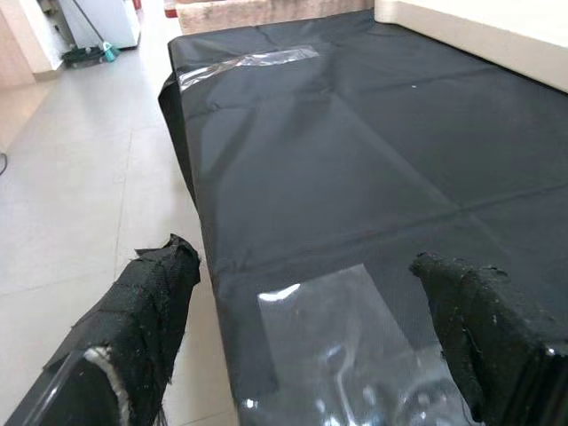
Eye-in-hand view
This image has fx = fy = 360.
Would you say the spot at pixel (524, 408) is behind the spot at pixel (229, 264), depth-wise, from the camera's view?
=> Nope.
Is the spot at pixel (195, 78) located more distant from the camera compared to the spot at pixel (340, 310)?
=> Yep.
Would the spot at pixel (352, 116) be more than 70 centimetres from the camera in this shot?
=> Nope.
